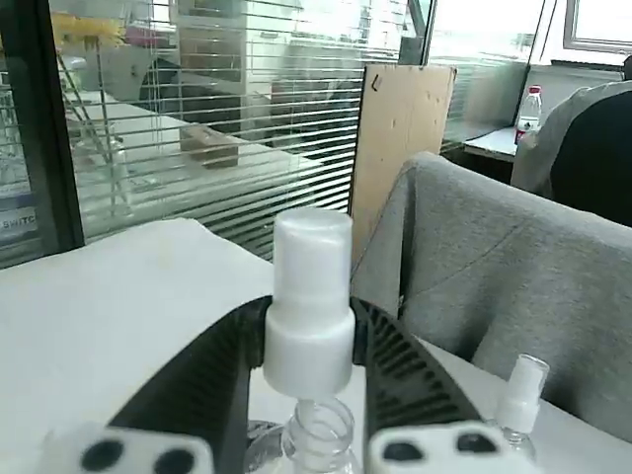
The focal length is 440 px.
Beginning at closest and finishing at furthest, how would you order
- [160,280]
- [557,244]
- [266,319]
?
[266,319], [557,244], [160,280]

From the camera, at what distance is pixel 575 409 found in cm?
43.4

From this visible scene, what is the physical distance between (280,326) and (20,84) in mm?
559

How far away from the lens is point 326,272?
0.367 feet

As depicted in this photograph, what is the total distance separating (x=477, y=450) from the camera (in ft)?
0.241

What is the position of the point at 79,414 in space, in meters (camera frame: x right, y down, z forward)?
(-0.204, 0.147, 0.371)

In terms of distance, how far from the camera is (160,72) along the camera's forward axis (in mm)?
691

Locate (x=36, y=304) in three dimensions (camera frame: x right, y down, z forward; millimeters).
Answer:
(-317, 74, 489)

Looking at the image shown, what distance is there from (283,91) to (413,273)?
55.6 centimetres

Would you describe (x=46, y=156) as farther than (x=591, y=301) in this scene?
Yes

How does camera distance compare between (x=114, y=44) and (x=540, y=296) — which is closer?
(x=540, y=296)

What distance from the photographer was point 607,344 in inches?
15.93

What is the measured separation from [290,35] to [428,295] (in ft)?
2.036

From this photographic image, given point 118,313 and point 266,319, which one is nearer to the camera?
point 266,319

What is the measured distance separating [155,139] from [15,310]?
0.336 metres

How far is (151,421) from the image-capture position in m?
0.081

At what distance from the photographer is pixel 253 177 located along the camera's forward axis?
3.009 feet

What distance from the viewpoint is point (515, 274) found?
43.3cm

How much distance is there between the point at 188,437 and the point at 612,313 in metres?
0.423

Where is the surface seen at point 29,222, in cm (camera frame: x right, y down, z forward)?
(-38.4, -1.9, 58.0)

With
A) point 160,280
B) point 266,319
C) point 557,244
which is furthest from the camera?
point 160,280

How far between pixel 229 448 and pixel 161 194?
72.2cm

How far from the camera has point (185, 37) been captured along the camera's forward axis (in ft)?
2.291
